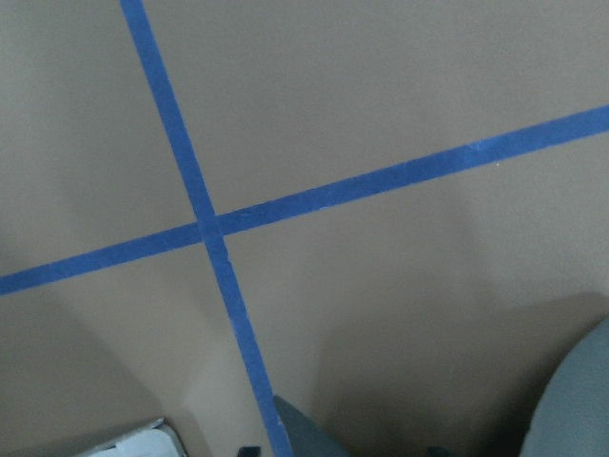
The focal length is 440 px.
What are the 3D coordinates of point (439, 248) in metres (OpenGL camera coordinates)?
(0.059, -0.010, -0.194)

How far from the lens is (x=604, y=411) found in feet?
0.608

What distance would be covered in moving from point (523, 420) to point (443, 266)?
0.270ft

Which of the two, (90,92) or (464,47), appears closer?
(464,47)

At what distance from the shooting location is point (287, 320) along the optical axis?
0.213 meters

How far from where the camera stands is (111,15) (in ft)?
0.651

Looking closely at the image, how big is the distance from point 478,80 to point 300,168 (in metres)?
0.082

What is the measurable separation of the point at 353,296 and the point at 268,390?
6.7 centimetres

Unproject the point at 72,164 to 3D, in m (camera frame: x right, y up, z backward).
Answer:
(-0.114, 0.031, -0.216)

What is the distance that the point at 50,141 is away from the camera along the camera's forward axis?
0.708 ft

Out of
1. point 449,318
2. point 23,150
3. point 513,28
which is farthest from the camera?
point 23,150

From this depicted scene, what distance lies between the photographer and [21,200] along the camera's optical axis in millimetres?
225

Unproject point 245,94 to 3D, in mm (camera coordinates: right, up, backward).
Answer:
(-26, 59, -195)

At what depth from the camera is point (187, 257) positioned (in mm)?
216

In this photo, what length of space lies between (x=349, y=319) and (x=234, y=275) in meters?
0.059

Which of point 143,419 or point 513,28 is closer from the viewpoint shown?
point 513,28

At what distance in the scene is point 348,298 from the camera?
20.6 centimetres

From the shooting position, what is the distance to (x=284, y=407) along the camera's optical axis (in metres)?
0.221

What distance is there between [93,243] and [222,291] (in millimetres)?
71

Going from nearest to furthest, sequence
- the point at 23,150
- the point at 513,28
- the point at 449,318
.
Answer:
the point at 513,28, the point at 449,318, the point at 23,150

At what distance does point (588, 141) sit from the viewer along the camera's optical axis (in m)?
0.175

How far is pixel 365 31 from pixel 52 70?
0.148m

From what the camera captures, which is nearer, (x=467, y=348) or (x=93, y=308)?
(x=467, y=348)
